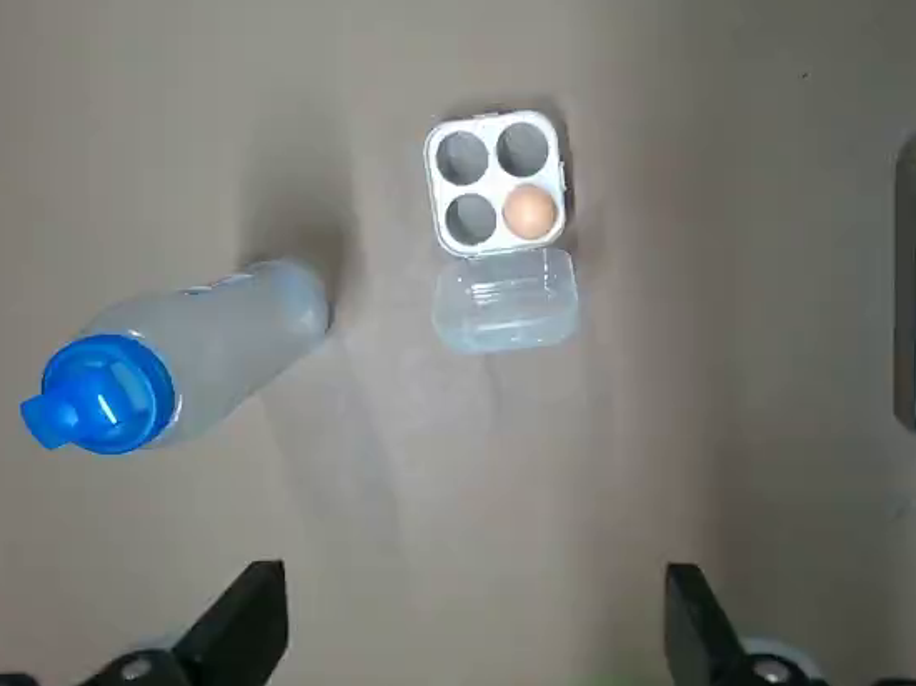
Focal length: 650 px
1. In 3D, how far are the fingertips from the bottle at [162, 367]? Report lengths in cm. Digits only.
25.0
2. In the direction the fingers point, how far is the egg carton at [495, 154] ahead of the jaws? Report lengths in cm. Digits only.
36.1
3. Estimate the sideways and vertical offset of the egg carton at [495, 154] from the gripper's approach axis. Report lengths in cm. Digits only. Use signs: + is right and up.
[-1.2, 16.7]
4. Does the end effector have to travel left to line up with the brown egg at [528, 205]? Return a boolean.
False
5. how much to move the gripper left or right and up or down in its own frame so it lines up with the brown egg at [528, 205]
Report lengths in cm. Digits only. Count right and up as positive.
[1.3, 12.6]
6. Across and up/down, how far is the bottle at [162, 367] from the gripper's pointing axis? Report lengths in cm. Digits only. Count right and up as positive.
[-17.6, 2.7]
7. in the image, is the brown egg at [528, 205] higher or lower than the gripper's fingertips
Higher
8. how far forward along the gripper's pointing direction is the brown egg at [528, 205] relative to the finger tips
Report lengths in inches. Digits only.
13.5
